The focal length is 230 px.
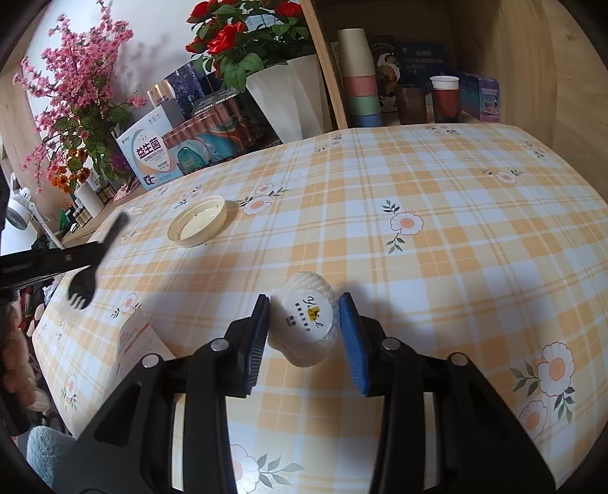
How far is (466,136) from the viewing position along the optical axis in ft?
0.951

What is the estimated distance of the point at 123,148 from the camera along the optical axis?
0.567 m

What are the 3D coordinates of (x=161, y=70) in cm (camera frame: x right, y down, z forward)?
(-57.2, -68.9, 60.6)

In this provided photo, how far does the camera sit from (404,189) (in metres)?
0.228

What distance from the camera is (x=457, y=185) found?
8.24 inches

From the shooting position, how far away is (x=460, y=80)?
393mm

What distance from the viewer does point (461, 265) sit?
5.71 inches

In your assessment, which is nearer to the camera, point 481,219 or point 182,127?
point 481,219

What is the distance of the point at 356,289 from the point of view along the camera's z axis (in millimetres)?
160

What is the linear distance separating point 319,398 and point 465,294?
11.5 cm

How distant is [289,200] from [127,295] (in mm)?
243

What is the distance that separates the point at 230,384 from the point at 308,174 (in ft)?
0.914

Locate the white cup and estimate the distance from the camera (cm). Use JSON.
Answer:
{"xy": [304, 322], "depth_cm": 11.3}

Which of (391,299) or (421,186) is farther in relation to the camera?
(421,186)

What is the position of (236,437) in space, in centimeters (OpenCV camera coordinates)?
(-4.2, 11.8, 10.1)

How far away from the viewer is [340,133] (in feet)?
1.291

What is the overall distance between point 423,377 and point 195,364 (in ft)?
0.253

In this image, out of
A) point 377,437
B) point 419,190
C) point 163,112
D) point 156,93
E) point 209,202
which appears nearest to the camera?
point 377,437
